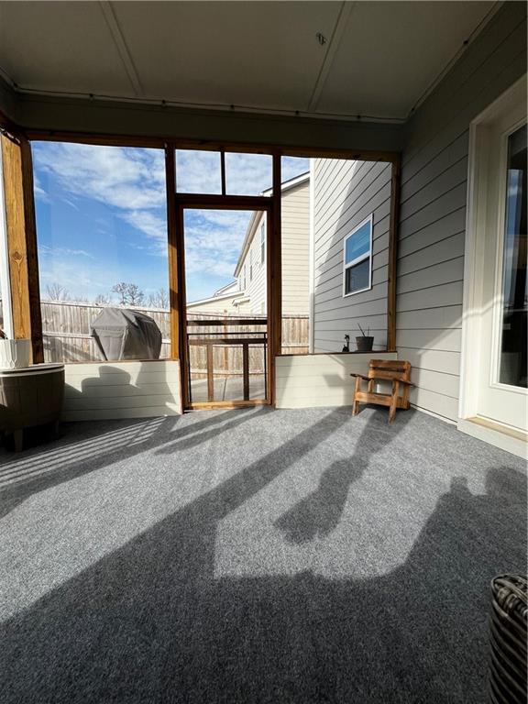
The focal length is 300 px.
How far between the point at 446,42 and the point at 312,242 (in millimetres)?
3645

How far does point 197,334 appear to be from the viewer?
331 centimetres

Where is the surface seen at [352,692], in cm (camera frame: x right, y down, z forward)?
(22, 86, 75)

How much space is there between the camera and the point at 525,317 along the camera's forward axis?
2072 mm

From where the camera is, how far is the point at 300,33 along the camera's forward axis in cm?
226

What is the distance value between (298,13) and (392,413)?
10.5 feet

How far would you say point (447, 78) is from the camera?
2592 mm

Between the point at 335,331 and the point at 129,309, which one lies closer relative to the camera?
the point at 129,309

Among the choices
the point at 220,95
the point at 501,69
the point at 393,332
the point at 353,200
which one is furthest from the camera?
the point at 353,200

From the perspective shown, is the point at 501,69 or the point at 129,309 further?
the point at 129,309

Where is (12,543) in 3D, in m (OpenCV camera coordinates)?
(-1.09, 0.83, 1.30)

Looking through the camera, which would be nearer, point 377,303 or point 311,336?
point 377,303

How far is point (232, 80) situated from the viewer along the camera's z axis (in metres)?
2.66

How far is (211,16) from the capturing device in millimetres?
2121

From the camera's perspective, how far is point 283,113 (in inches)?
121

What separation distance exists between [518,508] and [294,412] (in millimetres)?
1945

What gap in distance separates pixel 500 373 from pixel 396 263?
1.65 m

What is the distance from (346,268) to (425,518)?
4064 millimetres

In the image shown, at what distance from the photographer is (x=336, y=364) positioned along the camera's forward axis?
3.39m

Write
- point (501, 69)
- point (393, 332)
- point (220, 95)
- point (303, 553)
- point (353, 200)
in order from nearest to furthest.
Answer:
point (303, 553) < point (501, 69) < point (220, 95) < point (393, 332) < point (353, 200)

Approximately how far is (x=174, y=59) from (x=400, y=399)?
11.9 ft

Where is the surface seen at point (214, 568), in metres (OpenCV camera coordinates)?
(-0.19, 0.82, 1.13)

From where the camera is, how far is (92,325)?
3107mm
